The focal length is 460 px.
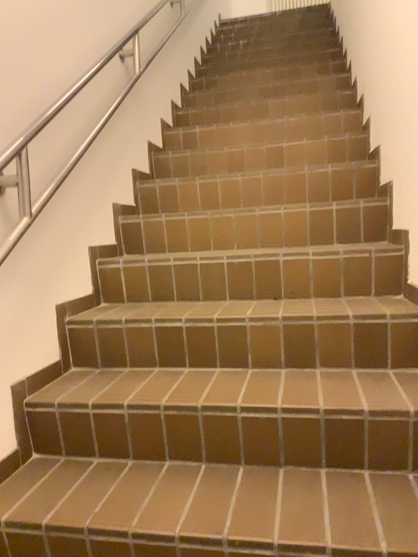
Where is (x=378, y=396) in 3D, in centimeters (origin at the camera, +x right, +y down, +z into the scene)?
(47, 34, 127)

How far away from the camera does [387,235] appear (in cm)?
185

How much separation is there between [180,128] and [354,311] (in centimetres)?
190

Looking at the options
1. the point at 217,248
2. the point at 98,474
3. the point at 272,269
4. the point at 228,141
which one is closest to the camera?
the point at 98,474

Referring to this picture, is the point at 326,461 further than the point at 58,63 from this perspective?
No

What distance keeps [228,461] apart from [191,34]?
11.7ft

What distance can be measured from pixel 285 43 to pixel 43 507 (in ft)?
13.7

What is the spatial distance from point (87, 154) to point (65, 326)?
72 cm

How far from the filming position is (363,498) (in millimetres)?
1088

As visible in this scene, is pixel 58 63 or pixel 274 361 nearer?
pixel 274 361

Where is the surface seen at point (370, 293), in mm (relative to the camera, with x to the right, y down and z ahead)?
(580, 76, 1662)

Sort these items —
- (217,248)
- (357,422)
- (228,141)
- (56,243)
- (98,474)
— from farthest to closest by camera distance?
(228,141) → (217,248) → (56,243) → (98,474) → (357,422)

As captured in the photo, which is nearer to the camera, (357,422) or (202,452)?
(357,422)

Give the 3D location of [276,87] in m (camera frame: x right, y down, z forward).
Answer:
(0.49, -1.34, 3.36)

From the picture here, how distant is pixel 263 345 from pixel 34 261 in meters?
0.77

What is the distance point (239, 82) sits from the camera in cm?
355

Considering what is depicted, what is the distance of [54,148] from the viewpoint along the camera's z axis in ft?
5.31

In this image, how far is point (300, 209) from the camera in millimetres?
2064

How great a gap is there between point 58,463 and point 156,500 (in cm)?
38

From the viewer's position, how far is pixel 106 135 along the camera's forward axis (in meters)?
2.07

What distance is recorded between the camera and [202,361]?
153cm

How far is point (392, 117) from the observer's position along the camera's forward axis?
1778mm

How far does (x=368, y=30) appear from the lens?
7.17 ft
